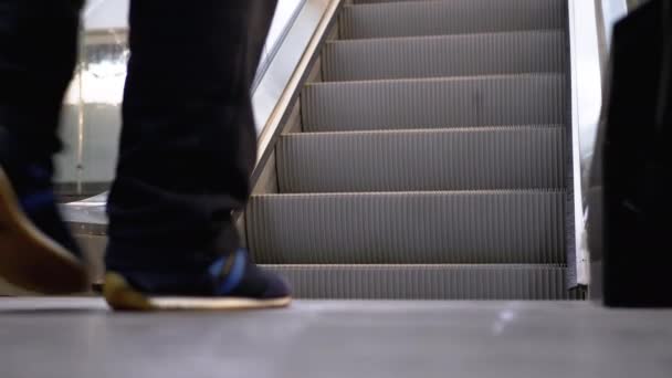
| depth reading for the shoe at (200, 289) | 2.3 m |
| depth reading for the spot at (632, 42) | 2.4 m |
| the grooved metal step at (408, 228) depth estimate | 4.9 m |
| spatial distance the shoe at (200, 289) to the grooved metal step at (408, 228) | 2.6 m |
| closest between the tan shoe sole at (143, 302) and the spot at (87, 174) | the tan shoe sole at (143, 302) |
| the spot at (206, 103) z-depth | 2.3 m |
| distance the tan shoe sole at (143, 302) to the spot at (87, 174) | 4.5 m |
